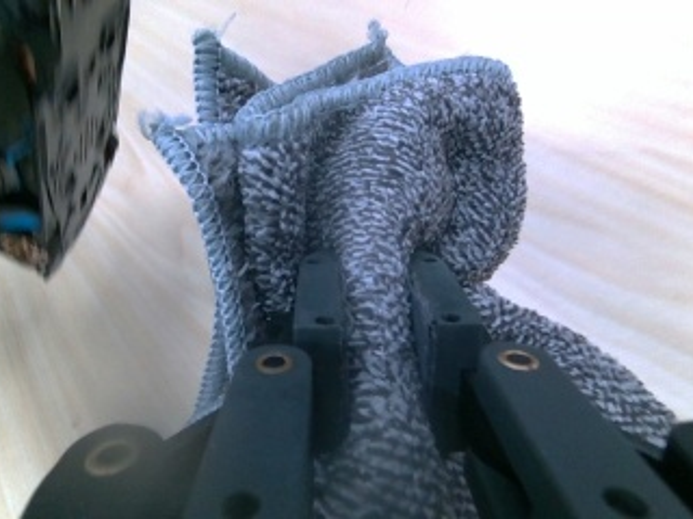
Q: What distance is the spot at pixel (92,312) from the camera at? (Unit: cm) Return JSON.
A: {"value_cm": 25.4}
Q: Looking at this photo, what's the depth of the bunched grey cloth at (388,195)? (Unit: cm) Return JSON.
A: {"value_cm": 9.5}
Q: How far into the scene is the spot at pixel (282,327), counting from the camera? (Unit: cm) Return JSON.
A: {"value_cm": 9.4}
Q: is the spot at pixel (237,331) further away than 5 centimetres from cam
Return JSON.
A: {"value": true}
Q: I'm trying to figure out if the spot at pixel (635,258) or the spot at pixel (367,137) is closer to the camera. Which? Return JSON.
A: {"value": "spot at pixel (367,137)"}
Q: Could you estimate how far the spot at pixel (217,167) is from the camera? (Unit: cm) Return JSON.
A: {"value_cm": 9.1}
